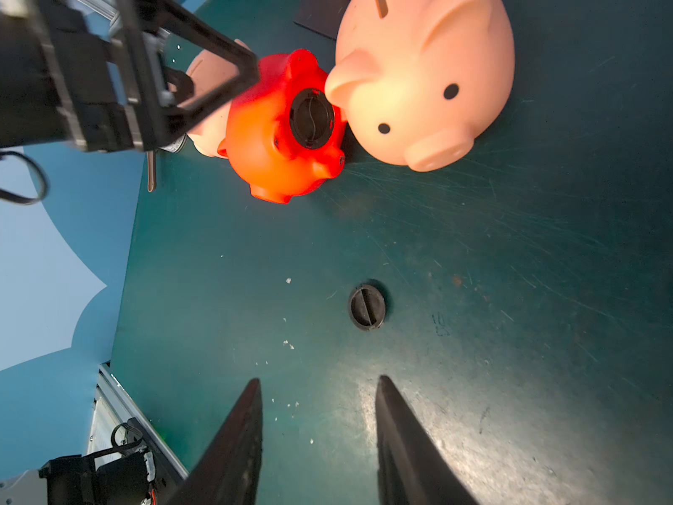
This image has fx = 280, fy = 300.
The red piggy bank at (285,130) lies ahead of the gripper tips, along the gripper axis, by 17 cm.
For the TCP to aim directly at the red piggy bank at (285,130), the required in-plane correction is 2 cm left and 6 cm up.
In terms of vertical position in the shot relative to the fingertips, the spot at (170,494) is further down.
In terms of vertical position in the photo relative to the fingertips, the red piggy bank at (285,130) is further up.
